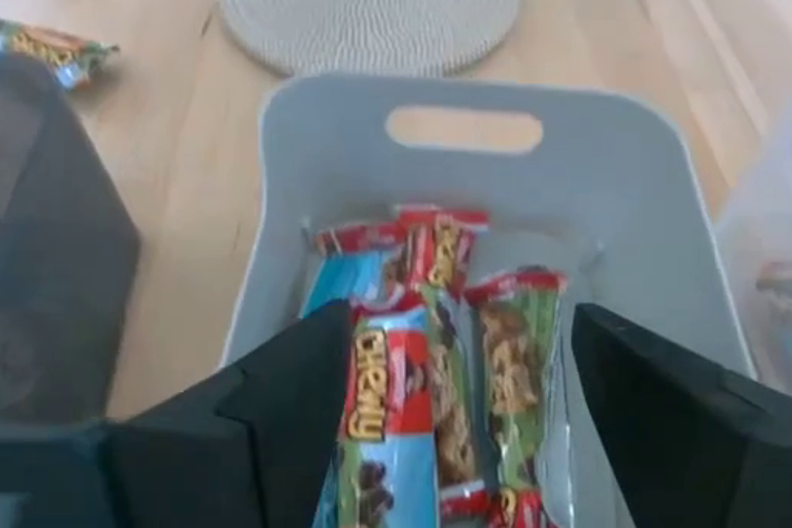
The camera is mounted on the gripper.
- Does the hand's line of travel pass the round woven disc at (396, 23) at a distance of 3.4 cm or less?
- Nope.
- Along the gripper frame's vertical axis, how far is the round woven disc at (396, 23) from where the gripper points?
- Up 7.8 cm.
